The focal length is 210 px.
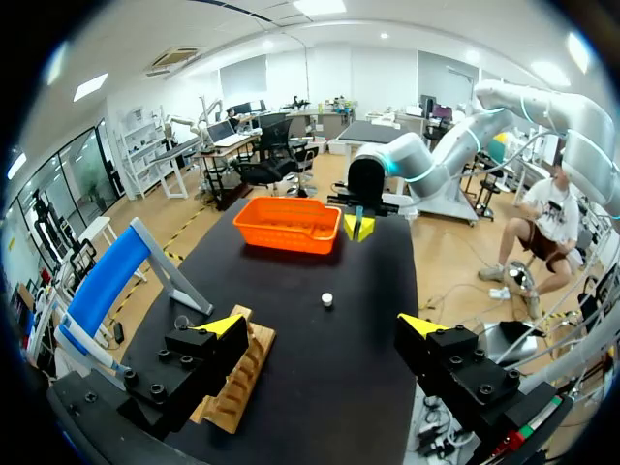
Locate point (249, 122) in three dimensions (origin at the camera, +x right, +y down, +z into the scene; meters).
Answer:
(-1.782, -3.011, 4.312)

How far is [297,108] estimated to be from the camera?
368.3 centimetres

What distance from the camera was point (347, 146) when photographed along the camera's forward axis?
1.62 meters

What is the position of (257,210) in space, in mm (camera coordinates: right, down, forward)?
(-208, -105, 650)

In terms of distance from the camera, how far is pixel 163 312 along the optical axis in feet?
1.37

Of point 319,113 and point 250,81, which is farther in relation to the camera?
point 250,81

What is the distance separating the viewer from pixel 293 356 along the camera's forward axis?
35.8 centimetres

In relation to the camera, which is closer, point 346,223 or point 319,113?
point 346,223

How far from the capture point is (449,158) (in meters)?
0.41

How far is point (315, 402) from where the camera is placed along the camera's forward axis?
287 mm

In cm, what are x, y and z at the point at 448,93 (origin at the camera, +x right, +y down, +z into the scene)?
(300.7, -352.2, 318.5)

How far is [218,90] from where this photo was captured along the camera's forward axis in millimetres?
4189

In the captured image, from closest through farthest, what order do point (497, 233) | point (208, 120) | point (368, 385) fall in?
point (368, 385), point (497, 233), point (208, 120)

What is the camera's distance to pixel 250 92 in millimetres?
4206

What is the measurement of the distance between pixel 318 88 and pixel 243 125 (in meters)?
2.06

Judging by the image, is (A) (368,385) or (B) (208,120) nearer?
(A) (368,385)

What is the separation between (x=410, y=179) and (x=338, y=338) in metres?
0.40

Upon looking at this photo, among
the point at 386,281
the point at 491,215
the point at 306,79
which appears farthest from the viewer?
the point at 306,79

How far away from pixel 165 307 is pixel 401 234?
29.15 inches

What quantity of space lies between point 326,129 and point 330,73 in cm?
186.7

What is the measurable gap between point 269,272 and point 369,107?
490.0cm

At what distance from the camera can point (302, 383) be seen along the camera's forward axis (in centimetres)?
31.7

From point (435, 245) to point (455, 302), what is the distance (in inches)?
24.16
